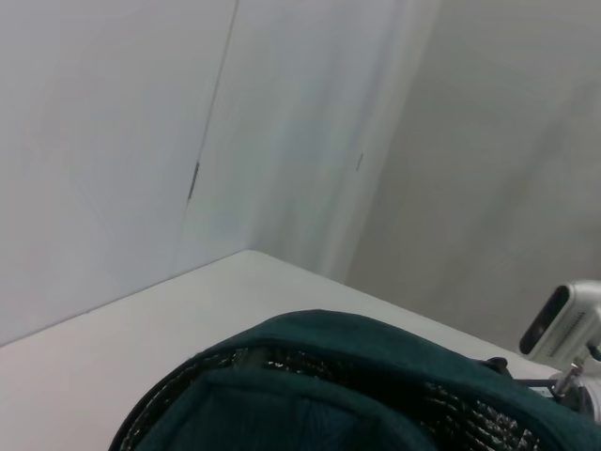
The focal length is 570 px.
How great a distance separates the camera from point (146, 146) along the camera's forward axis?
52.3 cm

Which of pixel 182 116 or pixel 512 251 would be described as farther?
pixel 512 251

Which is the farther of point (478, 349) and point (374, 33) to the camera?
point (374, 33)

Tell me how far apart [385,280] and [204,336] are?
1165 millimetres

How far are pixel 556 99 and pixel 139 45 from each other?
1.287m

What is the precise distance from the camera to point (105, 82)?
1.460ft

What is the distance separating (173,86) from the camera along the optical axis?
52.7 cm

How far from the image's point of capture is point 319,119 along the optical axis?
3.078 feet

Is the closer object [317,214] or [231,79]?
[231,79]

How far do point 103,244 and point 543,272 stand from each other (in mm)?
1337

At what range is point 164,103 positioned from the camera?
0.526m

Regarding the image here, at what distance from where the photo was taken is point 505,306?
1.598m

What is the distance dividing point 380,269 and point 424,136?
400 millimetres

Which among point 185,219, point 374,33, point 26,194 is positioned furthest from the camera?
point 374,33

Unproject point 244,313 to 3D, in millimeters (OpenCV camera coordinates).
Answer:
(-57, 98, 656)

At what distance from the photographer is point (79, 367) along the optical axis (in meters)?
0.462

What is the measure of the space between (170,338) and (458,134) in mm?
1199

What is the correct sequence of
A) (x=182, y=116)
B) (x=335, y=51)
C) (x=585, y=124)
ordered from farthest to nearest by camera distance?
1. (x=585, y=124)
2. (x=335, y=51)
3. (x=182, y=116)

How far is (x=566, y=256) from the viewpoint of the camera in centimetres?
153.0

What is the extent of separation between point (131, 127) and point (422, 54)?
1196 mm

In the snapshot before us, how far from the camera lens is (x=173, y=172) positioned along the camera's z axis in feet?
1.913

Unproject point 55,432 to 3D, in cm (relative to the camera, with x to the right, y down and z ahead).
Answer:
(-16.0, 13.8, 38.9)

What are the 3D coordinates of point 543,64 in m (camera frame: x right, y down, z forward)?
(0.628, -0.414, 1.459)
